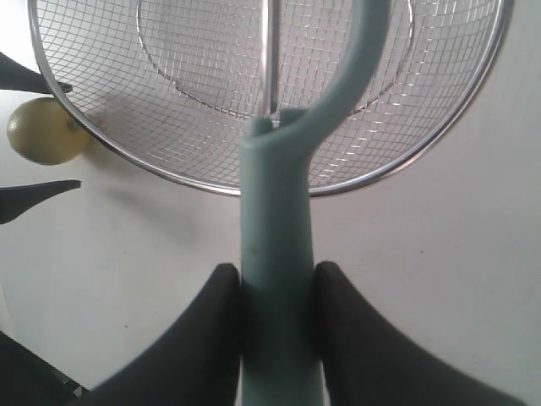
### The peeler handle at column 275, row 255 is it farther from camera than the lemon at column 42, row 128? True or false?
False.

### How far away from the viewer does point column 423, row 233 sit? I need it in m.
0.253 m.

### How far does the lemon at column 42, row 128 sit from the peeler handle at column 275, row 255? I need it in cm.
29.9 cm.

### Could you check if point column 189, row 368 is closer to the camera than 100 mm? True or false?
True.

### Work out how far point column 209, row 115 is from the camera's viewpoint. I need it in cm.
31.3 cm.

